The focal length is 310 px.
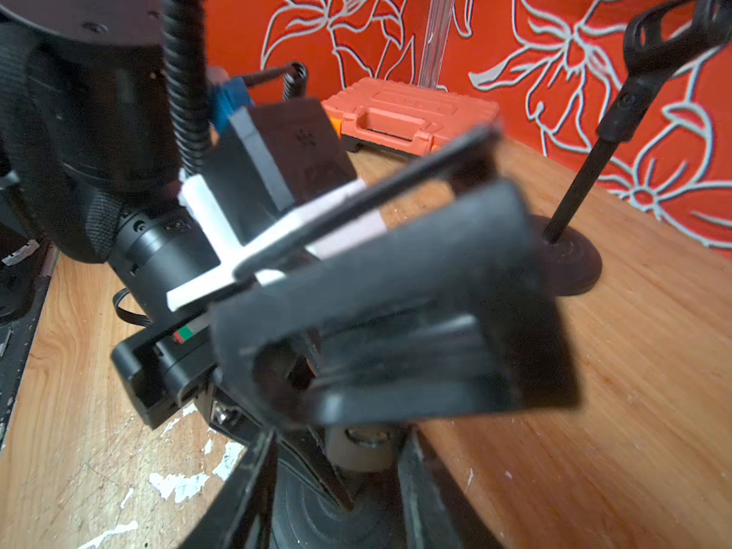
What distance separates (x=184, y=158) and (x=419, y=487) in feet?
0.366

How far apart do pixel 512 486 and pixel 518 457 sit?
0.019 meters

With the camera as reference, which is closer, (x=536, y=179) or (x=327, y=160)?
(x=327, y=160)

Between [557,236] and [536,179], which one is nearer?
[557,236]

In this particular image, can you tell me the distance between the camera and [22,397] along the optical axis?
219mm

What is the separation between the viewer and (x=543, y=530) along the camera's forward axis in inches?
7.93

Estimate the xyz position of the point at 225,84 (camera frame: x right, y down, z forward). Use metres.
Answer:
(-0.039, -0.049, 0.081)

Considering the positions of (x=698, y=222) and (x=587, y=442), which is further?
(x=698, y=222)

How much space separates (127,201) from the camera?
0.140 metres

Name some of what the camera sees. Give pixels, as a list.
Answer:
- clip [384,304]

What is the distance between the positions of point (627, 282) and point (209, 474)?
0.428 meters

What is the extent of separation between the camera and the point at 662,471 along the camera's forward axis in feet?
0.762

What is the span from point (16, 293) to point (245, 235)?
0.362 m

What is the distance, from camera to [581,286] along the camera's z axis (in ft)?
1.086

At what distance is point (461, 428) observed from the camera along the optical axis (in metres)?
0.236

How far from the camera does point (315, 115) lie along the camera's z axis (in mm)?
82

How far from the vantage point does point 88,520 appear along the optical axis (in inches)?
7.02

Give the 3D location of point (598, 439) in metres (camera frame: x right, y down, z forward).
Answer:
(0.168, 0.112, 0.242)
